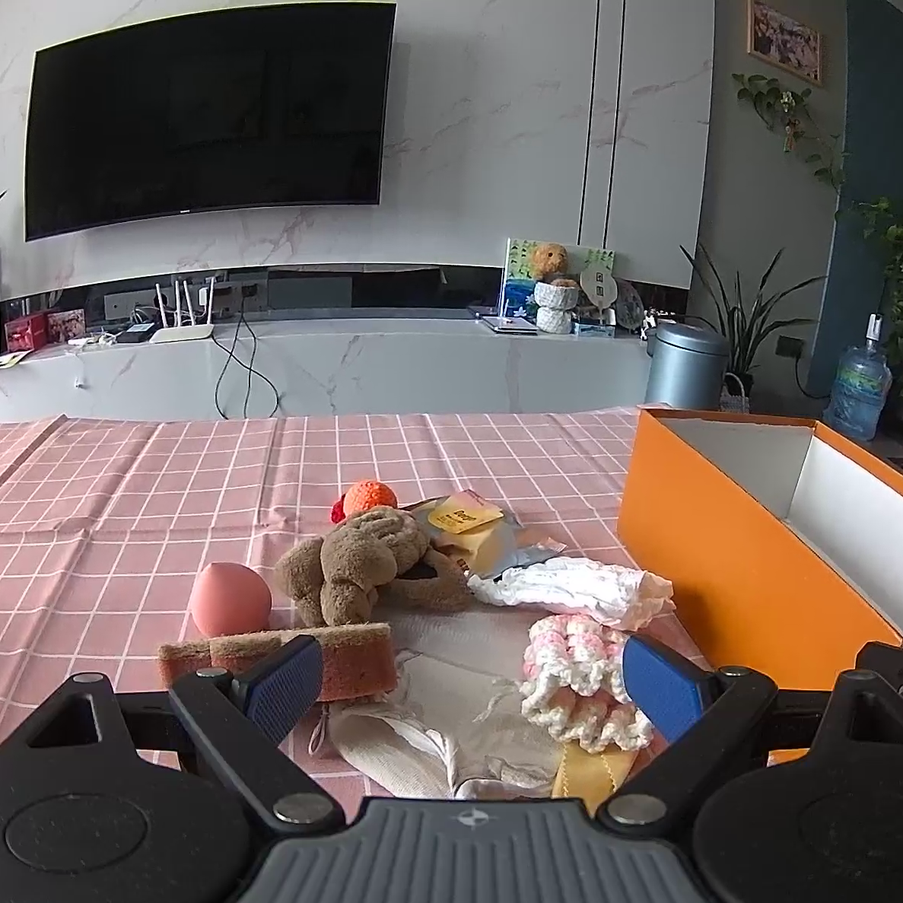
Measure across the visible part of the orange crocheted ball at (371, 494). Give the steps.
True span ≈ 3.9 cm
Edge pixels: (343, 500), (392, 491)
Span in the image = sqrt((392 - 343)^2 + (500 - 491)^2) = 50 px
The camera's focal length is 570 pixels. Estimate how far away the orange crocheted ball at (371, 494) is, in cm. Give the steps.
Depth = focal length * true span / span in the image = 570 * 3.9 / 50 = 44.5 cm
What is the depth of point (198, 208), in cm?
141.1
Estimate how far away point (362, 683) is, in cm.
26.1
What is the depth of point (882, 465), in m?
0.402
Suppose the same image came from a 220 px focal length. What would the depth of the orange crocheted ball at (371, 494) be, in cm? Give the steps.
Depth = focal length * true span / span in the image = 220 * 3.9 / 50 = 17.2 cm
